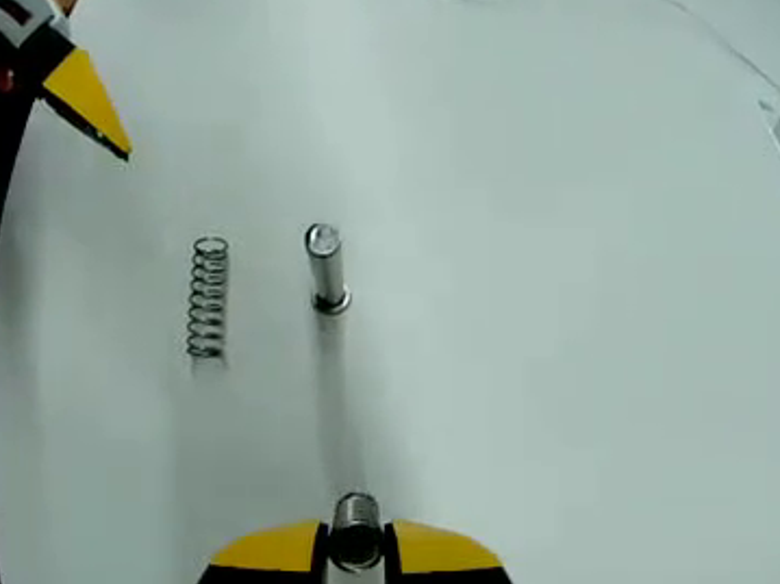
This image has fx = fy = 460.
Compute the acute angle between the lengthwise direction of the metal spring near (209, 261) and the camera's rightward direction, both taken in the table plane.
Approximately 85°
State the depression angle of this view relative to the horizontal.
Approximately 70°
